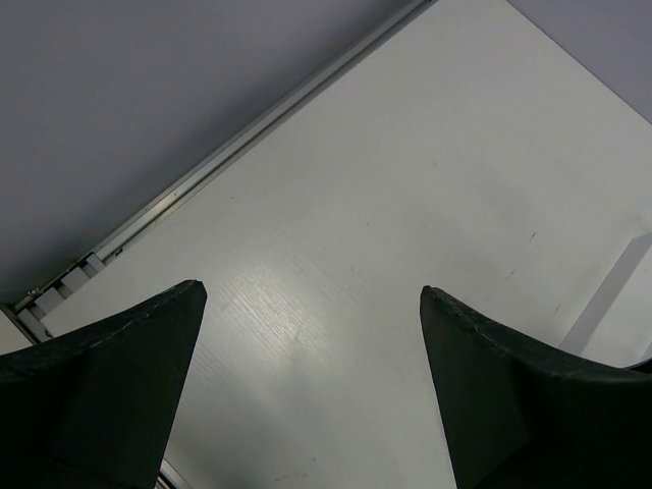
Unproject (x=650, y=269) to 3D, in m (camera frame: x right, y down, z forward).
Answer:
(0.385, 0.025, 0.470)

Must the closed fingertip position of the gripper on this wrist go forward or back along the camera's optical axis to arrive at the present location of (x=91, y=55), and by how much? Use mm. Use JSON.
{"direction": "forward", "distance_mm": 119}

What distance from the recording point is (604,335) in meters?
0.439

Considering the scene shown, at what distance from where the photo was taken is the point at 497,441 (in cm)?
8.1

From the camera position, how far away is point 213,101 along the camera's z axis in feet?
1.324

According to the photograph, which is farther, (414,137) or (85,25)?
(414,137)

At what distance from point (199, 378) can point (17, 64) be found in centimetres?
27.5

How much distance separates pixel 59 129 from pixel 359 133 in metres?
0.295

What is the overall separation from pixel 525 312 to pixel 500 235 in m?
0.089

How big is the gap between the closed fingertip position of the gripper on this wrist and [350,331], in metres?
0.264

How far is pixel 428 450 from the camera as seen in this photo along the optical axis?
1.255ft

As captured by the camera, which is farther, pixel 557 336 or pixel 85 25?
pixel 557 336

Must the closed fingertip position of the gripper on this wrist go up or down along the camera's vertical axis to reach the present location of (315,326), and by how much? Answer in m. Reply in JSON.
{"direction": "down", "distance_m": 0.061}

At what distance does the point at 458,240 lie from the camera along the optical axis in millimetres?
447

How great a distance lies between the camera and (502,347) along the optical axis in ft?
0.280

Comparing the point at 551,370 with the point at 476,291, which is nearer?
the point at 551,370

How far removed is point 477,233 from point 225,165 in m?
0.292

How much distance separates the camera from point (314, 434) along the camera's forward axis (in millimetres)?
372

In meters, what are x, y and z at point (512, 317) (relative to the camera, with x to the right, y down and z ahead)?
(0.203, 0.075, 0.432)

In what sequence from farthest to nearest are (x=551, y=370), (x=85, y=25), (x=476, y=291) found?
(x=476, y=291)
(x=85, y=25)
(x=551, y=370)

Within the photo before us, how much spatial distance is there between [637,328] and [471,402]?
18.71 inches

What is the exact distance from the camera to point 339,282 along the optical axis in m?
0.414

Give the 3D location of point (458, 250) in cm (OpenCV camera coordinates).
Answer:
(14.8, 0.2, 44.4)

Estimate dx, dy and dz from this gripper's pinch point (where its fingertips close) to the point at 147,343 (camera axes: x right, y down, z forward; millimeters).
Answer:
(-41, 9, -44)

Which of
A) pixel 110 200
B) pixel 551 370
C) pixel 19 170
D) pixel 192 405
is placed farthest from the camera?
pixel 110 200

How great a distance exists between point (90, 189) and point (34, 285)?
118 mm

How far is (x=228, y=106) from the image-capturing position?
16.85 inches
